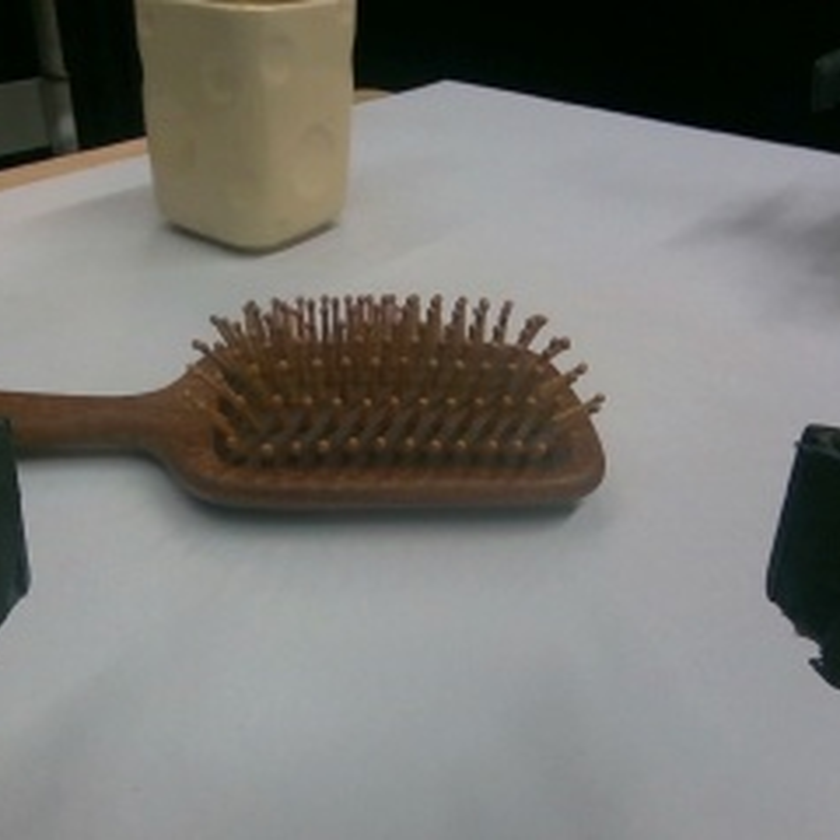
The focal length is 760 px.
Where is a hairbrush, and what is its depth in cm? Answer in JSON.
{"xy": [365, 400], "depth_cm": 22.4}
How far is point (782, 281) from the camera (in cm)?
37.0
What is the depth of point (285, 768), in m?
0.159
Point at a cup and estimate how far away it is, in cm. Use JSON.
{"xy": [246, 61], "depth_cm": 32.1}
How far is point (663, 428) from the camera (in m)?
0.265
